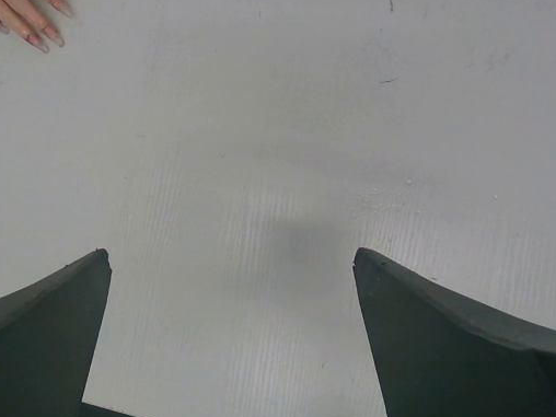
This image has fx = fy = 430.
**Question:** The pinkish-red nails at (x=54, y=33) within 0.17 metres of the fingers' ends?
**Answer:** no

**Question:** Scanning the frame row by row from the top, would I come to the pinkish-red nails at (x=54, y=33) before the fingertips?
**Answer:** yes

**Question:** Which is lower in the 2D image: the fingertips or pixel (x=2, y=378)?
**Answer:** pixel (x=2, y=378)

